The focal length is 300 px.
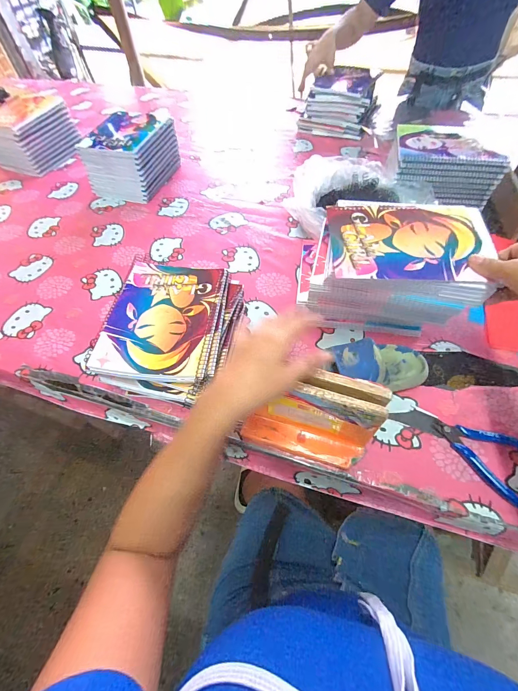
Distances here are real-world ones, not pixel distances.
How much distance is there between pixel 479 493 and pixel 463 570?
1025 millimetres

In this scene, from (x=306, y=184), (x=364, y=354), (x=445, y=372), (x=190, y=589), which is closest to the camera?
(x=364, y=354)

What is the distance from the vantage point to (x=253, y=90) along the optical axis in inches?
58.33

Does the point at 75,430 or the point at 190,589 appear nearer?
the point at 190,589

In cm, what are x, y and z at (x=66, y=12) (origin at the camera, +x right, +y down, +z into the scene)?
(-103.4, -178.3, 162.7)

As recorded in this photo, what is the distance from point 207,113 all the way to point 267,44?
29.67 inches

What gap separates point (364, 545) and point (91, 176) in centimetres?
96.4

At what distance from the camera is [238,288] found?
489 millimetres

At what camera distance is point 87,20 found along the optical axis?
1.65m

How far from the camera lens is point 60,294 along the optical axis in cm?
58.0

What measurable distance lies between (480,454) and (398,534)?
0.24 meters

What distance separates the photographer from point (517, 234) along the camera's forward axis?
594 millimetres

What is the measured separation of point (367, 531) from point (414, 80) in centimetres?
141.3

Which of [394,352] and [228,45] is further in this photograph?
[228,45]

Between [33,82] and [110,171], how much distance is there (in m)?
1.27

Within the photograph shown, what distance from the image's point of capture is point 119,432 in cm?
124.4

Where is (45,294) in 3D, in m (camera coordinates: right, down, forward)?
(-0.409, -0.097, 0.580)

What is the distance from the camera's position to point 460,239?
40.5cm

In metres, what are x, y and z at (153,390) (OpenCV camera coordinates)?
(-0.142, 0.061, 0.410)

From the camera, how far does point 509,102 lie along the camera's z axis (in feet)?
4.49

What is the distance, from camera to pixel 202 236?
669 millimetres

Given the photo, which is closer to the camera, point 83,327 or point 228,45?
point 83,327

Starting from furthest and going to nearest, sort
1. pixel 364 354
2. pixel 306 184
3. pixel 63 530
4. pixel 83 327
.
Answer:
pixel 63 530
pixel 306 184
pixel 83 327
pixel 364 354
